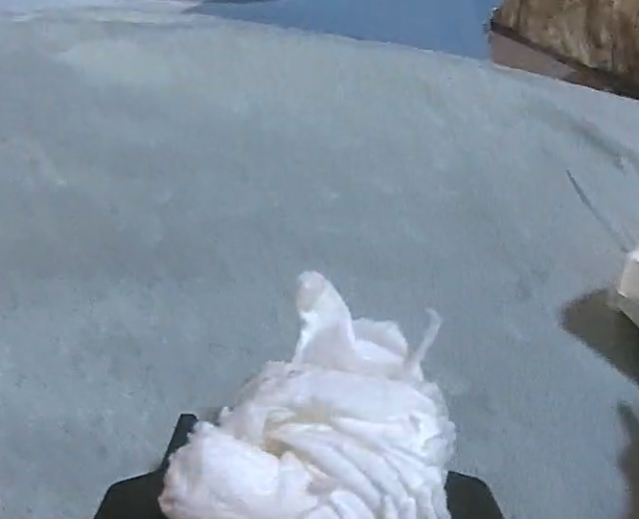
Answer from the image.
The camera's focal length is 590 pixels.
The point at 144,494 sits 9 centimeters from the camera.
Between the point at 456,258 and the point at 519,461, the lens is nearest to the point at 519,461.
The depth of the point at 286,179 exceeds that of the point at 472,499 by 15 centimeters.
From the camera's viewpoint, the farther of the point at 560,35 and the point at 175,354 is the point at 560,35.
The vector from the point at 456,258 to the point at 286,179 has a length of 7 centimeters.
